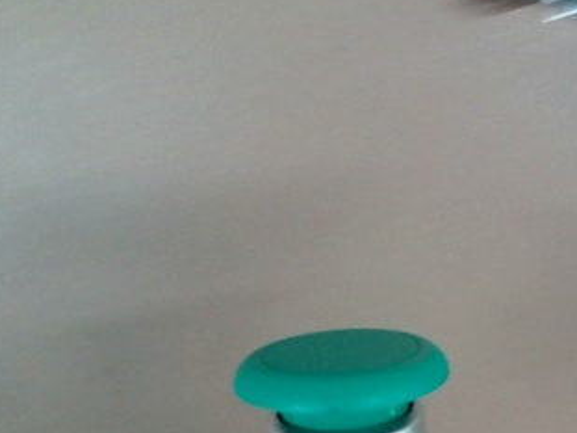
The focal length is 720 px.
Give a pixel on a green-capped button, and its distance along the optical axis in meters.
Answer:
(344, 417), 0.120 meters

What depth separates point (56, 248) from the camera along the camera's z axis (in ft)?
1.018

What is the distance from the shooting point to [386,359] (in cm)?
12.9

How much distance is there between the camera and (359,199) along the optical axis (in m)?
0.289

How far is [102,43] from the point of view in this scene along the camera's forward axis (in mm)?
292

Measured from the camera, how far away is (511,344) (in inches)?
11.41

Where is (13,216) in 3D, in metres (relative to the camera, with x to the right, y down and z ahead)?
(-0.108, 0.001, 0.310)

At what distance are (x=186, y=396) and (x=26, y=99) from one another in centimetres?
13.3

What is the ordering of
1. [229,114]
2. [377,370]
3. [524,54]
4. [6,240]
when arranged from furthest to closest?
[6,240] > [229,114] > [524,54] > [377,370]

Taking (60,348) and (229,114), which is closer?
(229,114)

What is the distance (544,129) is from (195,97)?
134mm

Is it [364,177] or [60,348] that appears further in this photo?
[60,348]

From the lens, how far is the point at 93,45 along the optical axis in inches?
11.53

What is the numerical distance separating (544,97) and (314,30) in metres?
0.090

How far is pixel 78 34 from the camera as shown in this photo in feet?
0.961

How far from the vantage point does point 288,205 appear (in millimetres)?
293

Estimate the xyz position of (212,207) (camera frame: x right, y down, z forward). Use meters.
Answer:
(-0.029, -0.003, 0.298)

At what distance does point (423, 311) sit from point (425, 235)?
32mm
